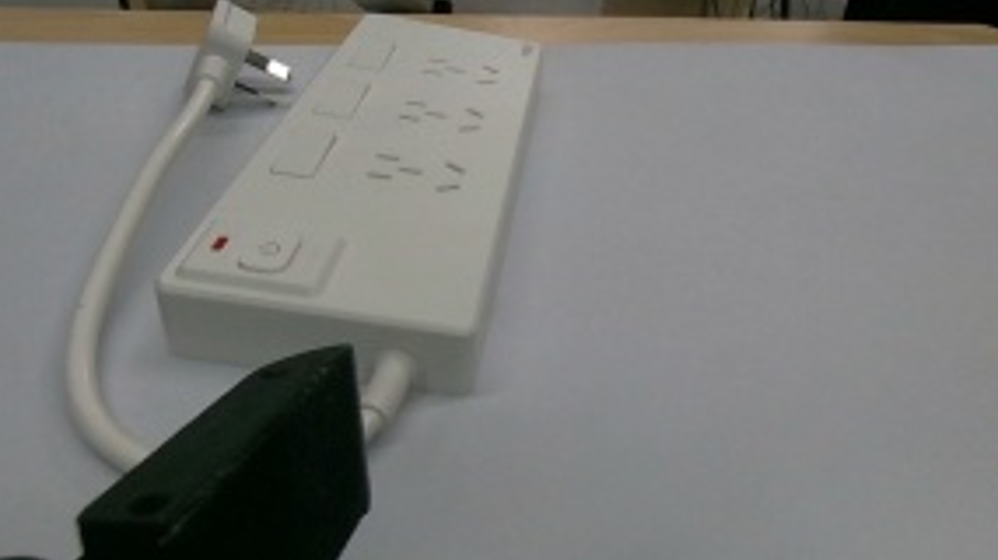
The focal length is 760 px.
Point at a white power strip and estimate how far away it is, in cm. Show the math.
Location: (365, 204)
Edges: (236, 176), (501, 227)
Size in pixels = √((501 - 236)² + (227 - 176)²) = 270 px
Actual size ≈ 8.6 cm
Distance from the camera = focal length × actual size / size in pixels = 760 × 8.6 / 270 = 24.2 cm
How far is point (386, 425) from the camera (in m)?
0.210
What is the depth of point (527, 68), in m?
0.344
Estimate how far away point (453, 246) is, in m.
0.236
